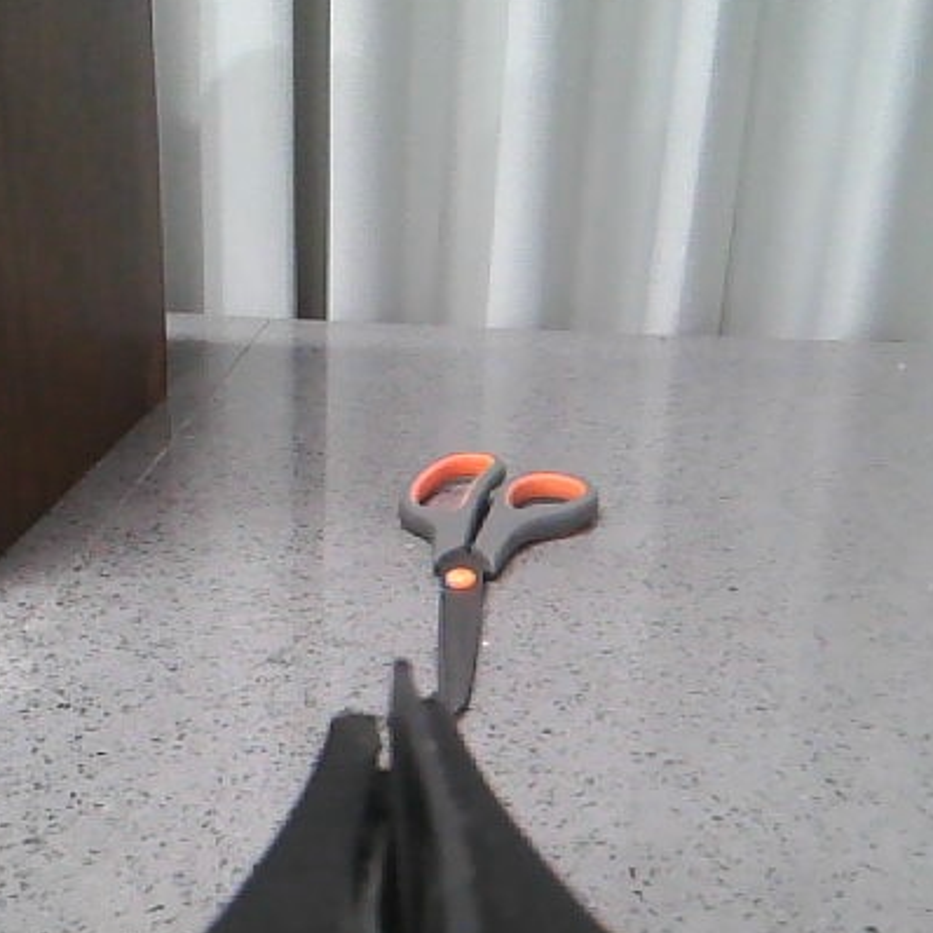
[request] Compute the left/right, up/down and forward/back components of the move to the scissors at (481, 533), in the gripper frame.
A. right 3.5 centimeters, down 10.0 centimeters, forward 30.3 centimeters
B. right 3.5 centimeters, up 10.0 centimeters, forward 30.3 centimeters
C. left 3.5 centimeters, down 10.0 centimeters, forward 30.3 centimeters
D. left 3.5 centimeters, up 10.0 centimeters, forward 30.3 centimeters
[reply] A
